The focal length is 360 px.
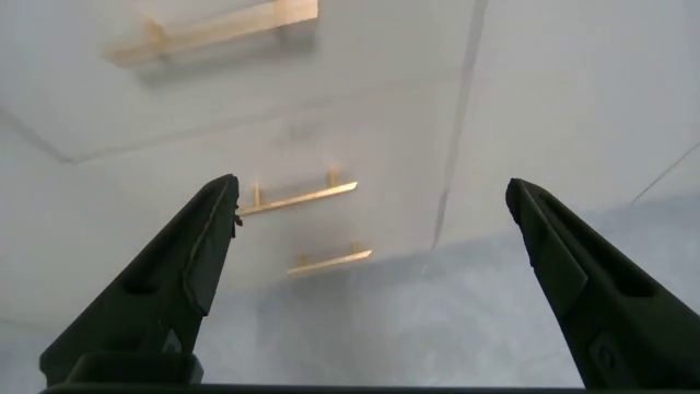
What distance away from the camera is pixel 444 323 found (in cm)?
79.0

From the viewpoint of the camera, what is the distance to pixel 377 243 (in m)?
0.74

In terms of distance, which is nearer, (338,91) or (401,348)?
(338,91)

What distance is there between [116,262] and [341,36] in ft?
1.72

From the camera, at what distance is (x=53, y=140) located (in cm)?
35.7

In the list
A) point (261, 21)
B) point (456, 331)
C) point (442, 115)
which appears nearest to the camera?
point (261, 21)

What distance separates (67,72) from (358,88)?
268 mm

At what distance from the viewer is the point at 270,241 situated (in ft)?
2.07

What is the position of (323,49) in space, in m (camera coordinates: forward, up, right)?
(0.346, 0.140, -0.024)

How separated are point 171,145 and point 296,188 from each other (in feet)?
0.58

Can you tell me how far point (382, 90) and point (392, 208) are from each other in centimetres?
26.6

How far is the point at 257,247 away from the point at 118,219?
226 mm

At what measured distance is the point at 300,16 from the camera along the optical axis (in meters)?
0.31

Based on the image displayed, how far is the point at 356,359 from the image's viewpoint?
0.79 m

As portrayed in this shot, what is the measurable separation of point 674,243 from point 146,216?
1.08 metres

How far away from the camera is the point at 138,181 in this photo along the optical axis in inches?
16.95

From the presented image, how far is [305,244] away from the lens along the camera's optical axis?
2.206 ft

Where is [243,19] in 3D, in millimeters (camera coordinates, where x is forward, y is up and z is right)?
(303, 149, -89)

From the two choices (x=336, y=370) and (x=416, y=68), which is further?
(x=336, y=370)

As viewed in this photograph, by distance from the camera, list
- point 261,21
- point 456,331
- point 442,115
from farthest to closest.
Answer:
point 456,331
point 442,115
point 261,21

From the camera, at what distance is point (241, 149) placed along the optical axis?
42.6cm

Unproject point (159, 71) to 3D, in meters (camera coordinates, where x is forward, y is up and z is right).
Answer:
(0.322, 0.111, -0.171)

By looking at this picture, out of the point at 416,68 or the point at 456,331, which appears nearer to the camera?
the point at 416,68
